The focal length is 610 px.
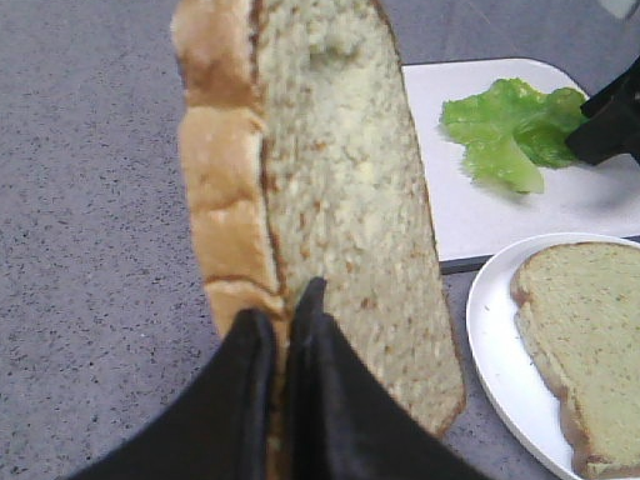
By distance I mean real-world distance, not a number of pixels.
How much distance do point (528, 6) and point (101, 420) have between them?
0.648 metres

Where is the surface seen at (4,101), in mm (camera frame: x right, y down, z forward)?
(-258, -113, 489)

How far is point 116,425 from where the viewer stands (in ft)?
1.013

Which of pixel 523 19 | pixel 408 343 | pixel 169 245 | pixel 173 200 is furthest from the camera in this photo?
pixel 523 19

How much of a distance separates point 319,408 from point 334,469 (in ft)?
0.062

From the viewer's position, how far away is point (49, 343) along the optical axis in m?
0.337

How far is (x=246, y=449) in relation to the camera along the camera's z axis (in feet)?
0.239

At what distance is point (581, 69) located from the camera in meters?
0.621

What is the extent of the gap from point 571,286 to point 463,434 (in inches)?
4.59

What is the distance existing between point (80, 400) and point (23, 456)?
1.42 inches

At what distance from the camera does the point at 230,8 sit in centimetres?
11.3

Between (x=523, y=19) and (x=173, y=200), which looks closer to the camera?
(x=173, y=200)

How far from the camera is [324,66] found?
0.472 ft

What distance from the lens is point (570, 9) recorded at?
723 millimetres

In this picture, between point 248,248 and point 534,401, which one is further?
point 534,401

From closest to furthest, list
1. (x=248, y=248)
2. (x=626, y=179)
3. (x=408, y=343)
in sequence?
(x=248, y=248) → (x=408, y=343) → (x=626, y=179)

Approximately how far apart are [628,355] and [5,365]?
334mm

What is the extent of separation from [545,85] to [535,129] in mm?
115

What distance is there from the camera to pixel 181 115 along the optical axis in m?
0.501

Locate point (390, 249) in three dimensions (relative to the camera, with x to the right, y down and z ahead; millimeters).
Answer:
(20, 3, 174)

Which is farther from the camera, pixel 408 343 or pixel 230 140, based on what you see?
pixel 408 343

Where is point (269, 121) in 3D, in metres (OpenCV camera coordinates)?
(-0.010, -0.023, 0.119)

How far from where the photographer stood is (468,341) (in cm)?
36.7
